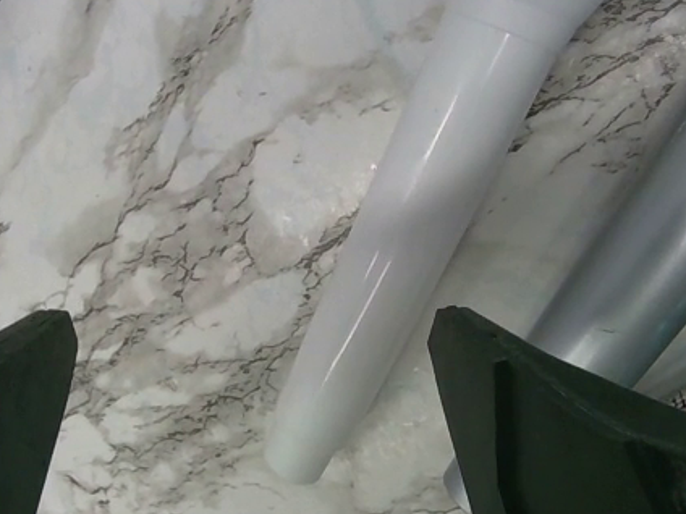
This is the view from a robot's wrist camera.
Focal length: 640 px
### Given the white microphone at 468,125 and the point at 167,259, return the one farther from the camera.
The point at 167,259, I'd say.

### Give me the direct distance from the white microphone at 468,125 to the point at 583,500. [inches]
Straight line: 4.8 inches.

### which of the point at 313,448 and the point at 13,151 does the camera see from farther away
My answer is the point at 13,151.

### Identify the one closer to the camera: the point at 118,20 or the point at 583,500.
The point at 583,500 is closest.

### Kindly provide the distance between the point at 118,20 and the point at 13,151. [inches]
I'd say 3.5 inches.

